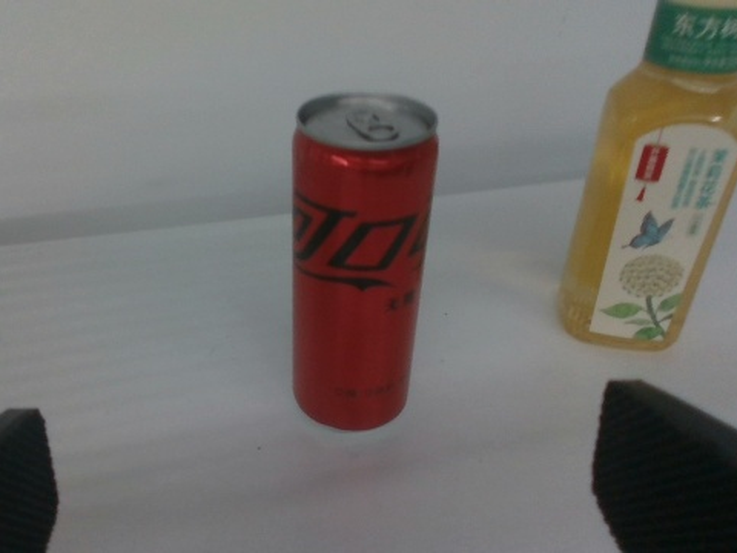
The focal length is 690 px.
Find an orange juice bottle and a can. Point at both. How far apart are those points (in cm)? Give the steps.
Orange juice bottle: at (657, 183), depth ≈ 31.8 cm
Can: at (361, 261), depth ≈ 27.0 cm
Gap across the image ≈ 14.4 cm
Depth gap = 31.8 - 27.0 = 4.8 cm
Distance = sqrt(gap across the image^2 + depth gap^2) = sqrt(14.4^2 + 4.8^2) = 15.2 cm
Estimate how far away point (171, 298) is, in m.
0.425
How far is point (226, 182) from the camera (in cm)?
54.2
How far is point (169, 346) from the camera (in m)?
0.387
